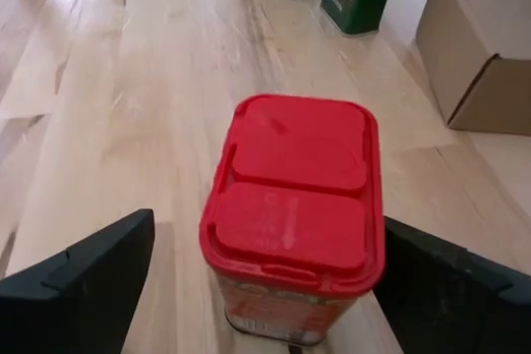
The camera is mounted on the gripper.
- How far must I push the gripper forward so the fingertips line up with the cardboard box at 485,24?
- 105 mm
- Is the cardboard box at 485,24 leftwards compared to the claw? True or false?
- False
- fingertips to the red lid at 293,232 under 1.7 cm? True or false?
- False
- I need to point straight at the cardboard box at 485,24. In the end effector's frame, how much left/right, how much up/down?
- 134 mm to the right / 69 mm up
